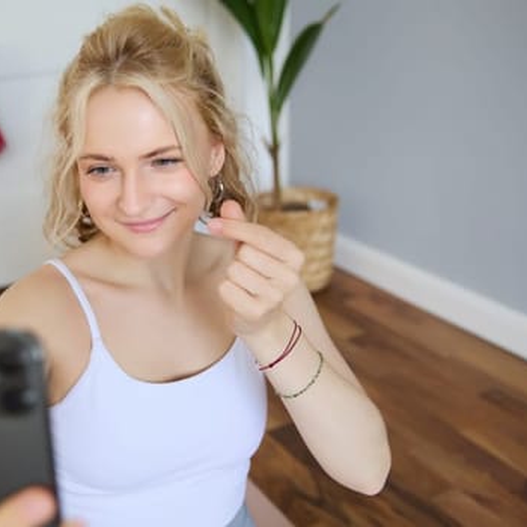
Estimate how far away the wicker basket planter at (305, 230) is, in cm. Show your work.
Edges: (312, 187), (312, 293)
True size ≈ 35.9 cm
Size in the image = 293 − 187 = 106 px
Focal length ≈ 810 px
Distance = focal length × true size ÷ size in the image = 810 × 35.9 ÷ 106 = 274.3 cm
